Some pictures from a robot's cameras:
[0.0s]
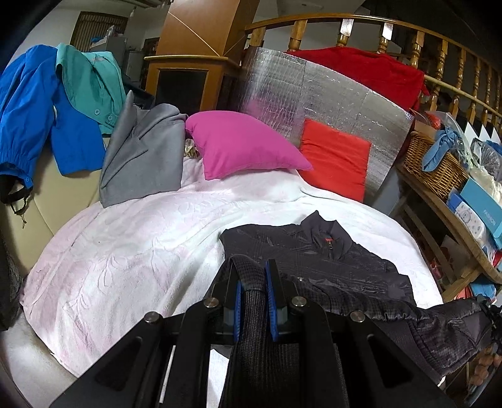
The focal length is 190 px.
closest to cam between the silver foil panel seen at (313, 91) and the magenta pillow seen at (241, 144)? Going with the magenta pillow.
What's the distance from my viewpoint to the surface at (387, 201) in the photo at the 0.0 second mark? It's roughly 1028 mm from the lens.
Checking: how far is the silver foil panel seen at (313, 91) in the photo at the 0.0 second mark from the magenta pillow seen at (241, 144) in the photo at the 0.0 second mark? It's about 613 mm.
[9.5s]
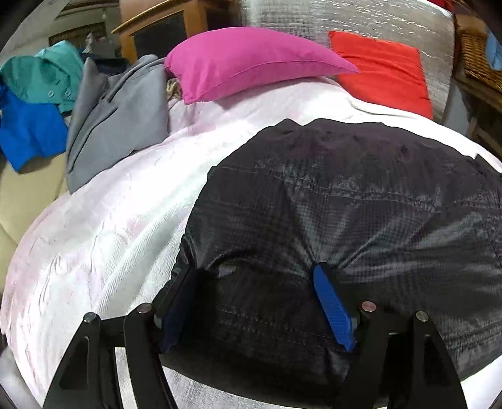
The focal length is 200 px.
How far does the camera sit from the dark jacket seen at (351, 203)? About 122 mm.
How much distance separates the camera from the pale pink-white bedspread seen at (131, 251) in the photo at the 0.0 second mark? Around 317 mm.
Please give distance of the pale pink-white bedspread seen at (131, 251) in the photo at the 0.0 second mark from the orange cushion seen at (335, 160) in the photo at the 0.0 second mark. Estimated: 870 mm.
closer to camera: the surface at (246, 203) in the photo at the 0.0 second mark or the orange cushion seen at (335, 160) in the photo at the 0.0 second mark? The surface at (246, 203) in the photo at the 0.0 second mark is closest.
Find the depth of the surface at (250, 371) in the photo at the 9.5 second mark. It's about 69 mm away.
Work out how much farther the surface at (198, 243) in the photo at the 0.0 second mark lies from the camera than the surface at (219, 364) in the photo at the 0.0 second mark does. 169 mm, approximately.
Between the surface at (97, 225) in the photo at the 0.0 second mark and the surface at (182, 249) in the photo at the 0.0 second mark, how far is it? ~226 mm
